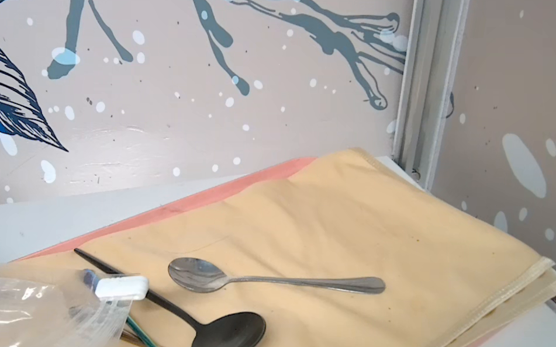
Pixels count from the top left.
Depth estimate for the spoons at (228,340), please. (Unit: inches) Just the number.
9.4
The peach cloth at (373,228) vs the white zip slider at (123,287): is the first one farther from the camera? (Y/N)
Y.
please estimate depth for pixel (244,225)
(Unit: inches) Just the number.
14.7
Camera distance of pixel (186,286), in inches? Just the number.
11.4
